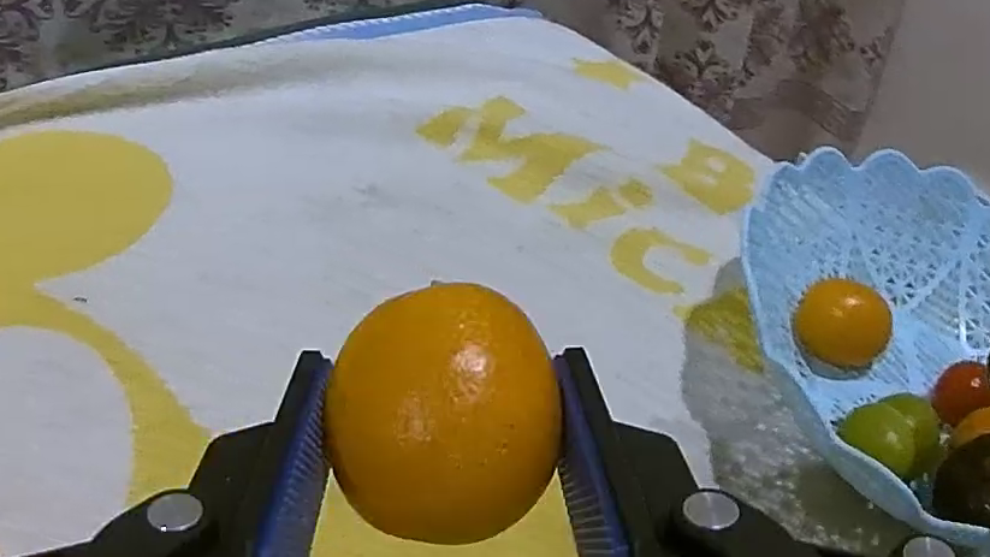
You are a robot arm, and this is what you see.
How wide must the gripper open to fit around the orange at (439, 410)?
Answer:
3.5 centimeters.
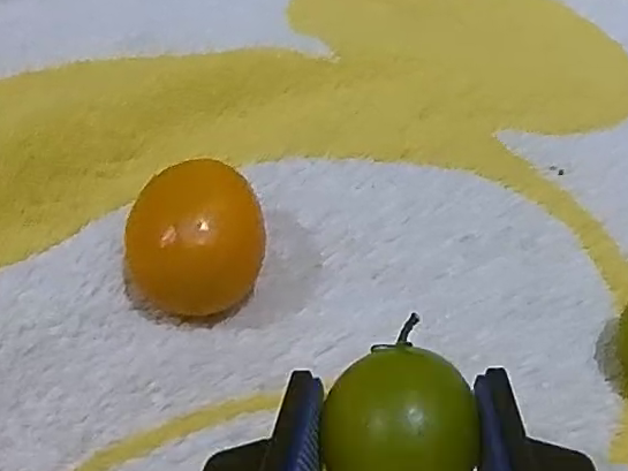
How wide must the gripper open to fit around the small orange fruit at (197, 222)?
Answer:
3.6 centimeters.
